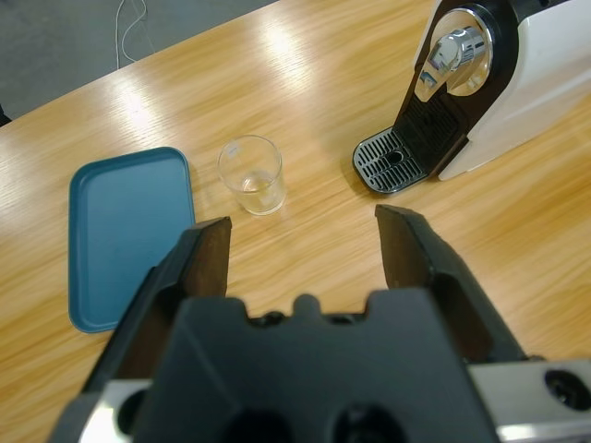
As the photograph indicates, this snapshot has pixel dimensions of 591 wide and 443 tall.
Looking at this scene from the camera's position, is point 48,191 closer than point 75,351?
No

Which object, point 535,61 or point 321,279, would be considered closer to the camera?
point 535,61

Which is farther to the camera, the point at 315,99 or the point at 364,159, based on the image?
the point at 315,99

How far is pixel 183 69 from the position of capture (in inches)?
17.52

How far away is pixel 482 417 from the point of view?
0.130 ft

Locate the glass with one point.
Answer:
[252,173]

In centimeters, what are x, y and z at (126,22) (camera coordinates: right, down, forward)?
(-99.3, -123.1, 152.0)

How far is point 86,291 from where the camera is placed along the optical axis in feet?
1.184

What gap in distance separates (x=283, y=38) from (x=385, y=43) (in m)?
0.165

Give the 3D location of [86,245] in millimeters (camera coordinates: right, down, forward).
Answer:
(-298, 9, 377)

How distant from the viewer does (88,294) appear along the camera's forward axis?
36.0cm

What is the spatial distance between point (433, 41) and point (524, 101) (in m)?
0.093

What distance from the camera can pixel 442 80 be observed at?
0.723ft

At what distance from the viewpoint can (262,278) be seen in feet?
1.164

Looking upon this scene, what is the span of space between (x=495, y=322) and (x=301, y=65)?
0.478 m

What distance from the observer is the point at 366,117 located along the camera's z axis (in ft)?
1.330

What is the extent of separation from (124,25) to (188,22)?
38.7cm

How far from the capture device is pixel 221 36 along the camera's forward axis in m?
0.459
